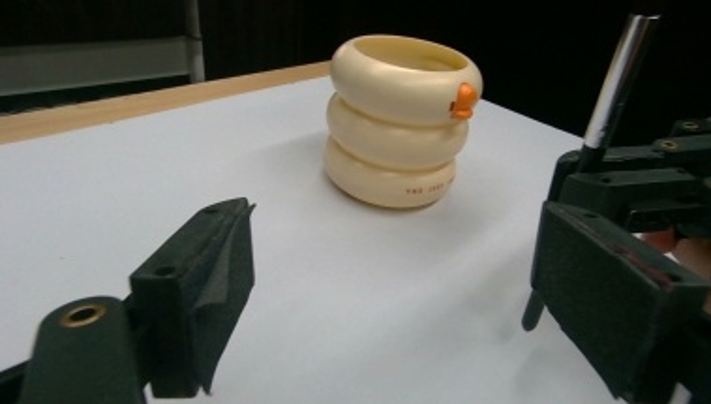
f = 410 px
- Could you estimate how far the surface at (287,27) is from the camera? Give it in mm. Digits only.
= 1888
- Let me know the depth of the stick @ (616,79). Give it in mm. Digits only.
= 126
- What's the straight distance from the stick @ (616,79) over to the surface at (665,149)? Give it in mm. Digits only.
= 50
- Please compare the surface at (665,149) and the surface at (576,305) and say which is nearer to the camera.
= surface at (576,305)
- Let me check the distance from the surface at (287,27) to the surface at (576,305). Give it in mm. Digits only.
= 2018
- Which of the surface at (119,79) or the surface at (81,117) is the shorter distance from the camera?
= surface at (81,117)
